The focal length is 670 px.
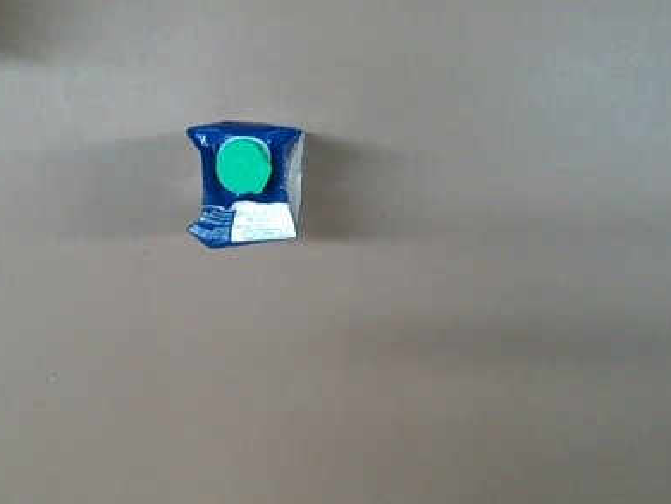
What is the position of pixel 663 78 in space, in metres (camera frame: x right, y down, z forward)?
(0.270, -0.143, 0.601)

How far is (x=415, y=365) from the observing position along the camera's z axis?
0.63m

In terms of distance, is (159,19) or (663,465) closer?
(159,19)

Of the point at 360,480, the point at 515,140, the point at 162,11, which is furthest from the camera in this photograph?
the point at 360,480

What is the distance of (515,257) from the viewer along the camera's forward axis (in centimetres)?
61.9

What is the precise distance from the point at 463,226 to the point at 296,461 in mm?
273

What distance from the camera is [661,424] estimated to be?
655mm

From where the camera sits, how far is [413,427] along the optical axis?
640 mm

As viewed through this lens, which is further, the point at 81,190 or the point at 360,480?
the point at 360,480

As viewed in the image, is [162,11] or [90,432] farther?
[90,432]

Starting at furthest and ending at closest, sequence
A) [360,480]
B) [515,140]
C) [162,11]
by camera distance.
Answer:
[360,480], [515,140], [162,11]

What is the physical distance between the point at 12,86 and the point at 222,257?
23.5cm

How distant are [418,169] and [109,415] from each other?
14.58 inches

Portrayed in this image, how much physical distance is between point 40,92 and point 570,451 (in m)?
0.59

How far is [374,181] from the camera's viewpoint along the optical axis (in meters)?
0.60

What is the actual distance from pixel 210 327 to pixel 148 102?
208mm

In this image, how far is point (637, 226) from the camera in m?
0.62

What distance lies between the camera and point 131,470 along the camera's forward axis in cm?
62.9

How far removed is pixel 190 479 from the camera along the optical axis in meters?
0.64

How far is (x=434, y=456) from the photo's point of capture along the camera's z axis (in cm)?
64.7

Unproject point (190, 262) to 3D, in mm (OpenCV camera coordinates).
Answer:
(-133, 10, 600)

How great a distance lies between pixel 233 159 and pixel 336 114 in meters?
0.22

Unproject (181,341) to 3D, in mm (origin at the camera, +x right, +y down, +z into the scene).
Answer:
(-145, 84, 611)
